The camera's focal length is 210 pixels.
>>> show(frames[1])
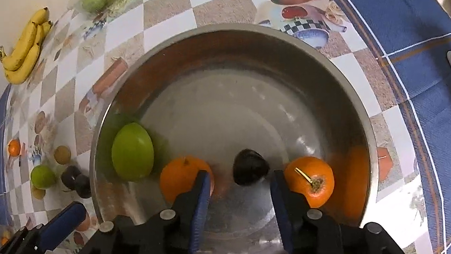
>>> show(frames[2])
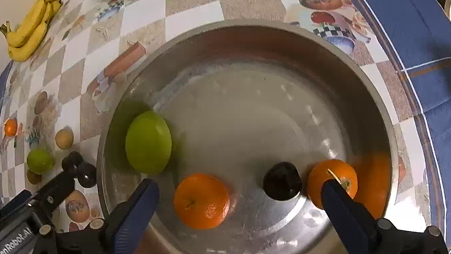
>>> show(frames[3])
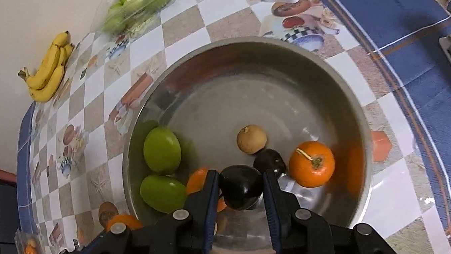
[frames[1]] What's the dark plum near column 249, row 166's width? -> Something like 0.03m.
